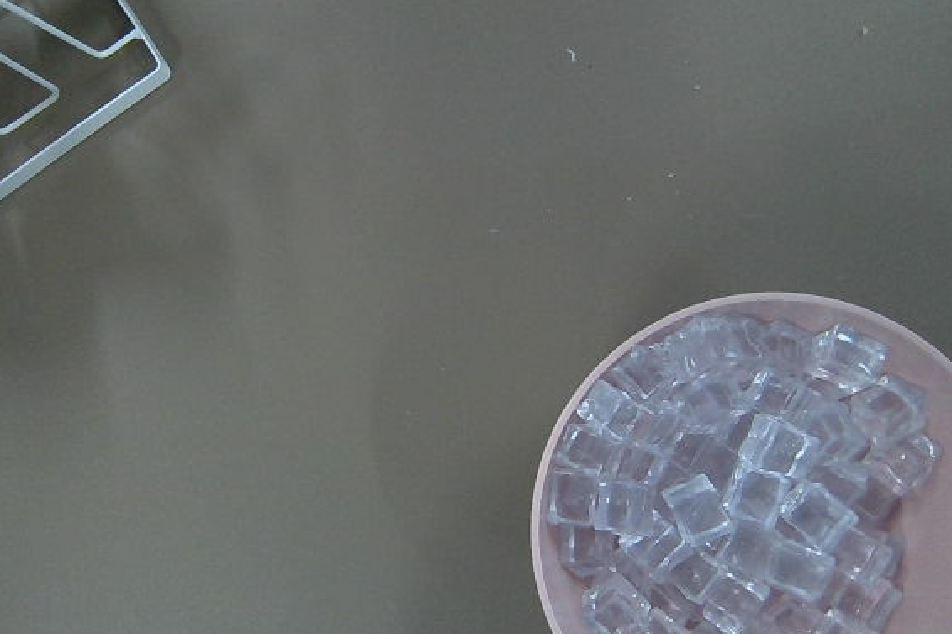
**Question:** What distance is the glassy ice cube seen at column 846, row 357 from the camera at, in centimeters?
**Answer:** Approximately 33.8 cm

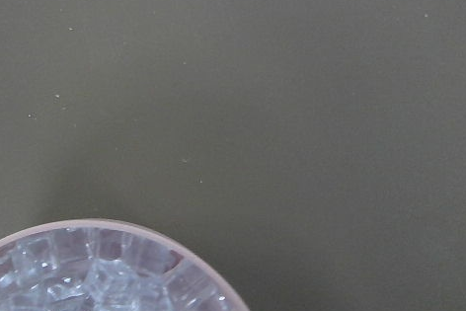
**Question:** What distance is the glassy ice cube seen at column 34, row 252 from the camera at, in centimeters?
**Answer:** Approximately 25.3 cm

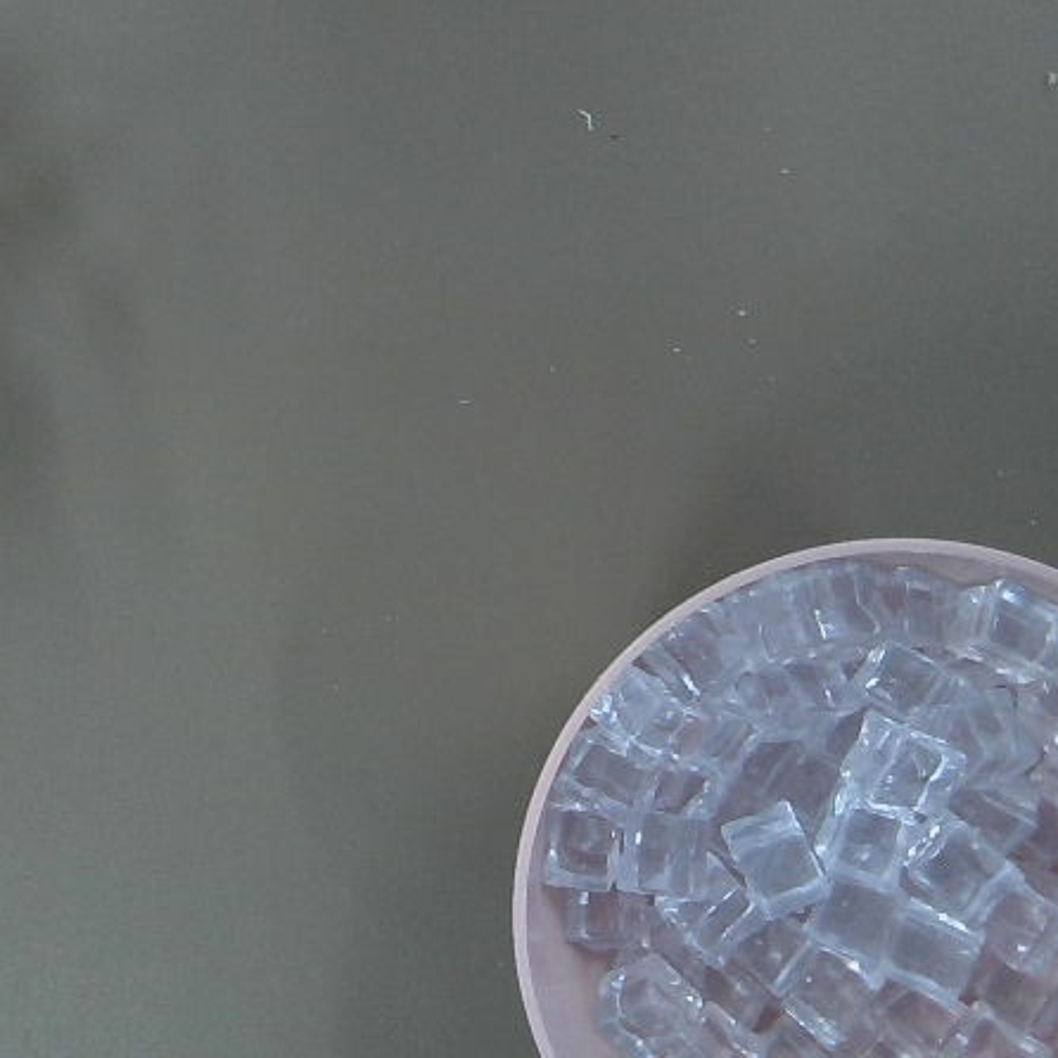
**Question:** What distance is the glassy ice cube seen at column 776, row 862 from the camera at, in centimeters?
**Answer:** Approximately 32.1 cm

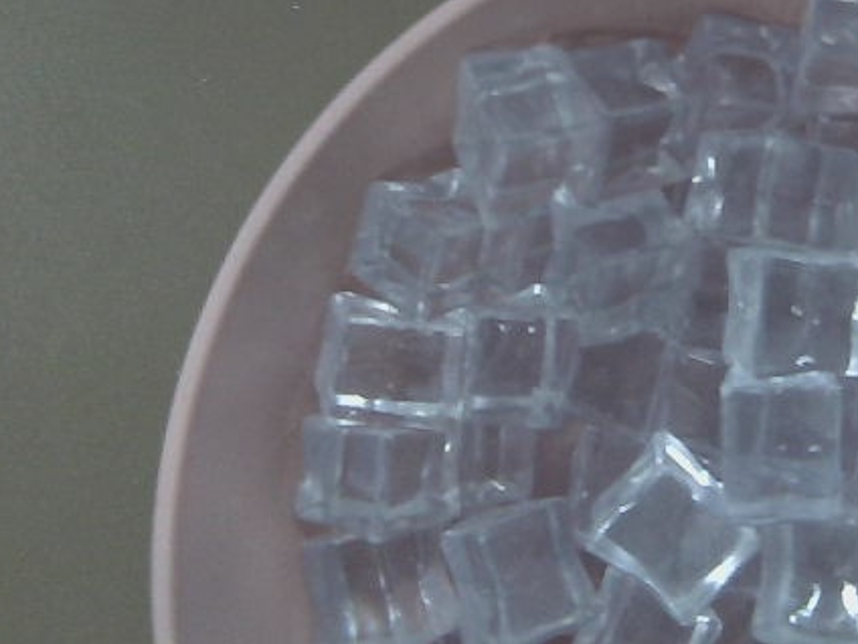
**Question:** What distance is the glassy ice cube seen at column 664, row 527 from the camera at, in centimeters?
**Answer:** Approximately 17.1 cm

